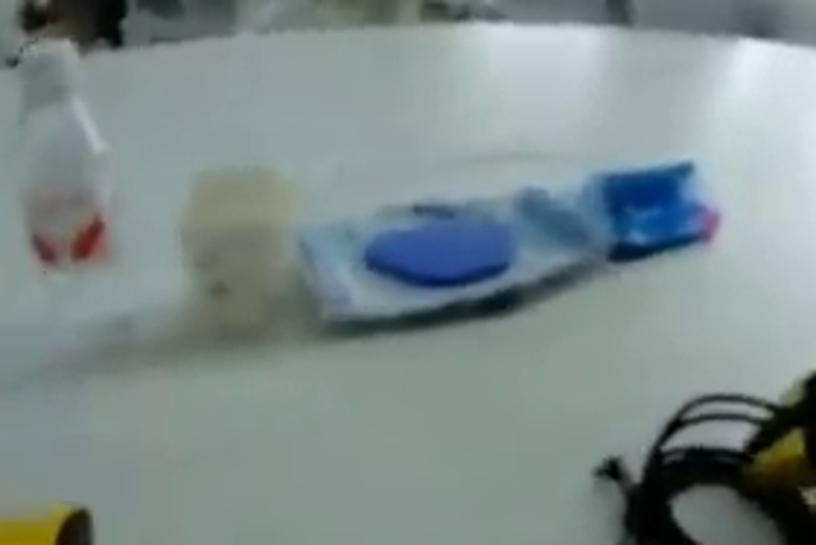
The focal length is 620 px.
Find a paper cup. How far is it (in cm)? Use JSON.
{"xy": [240, 246], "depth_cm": 31.3}
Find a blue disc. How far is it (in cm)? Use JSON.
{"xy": [438, 255], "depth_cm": 41.7}
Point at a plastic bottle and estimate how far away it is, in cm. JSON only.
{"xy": [62, 170], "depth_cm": 26.4}
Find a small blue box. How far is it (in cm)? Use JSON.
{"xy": [654, 202], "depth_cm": 50.1}
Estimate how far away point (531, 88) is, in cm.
80.8
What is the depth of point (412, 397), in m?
0.320
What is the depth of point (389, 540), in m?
0.245
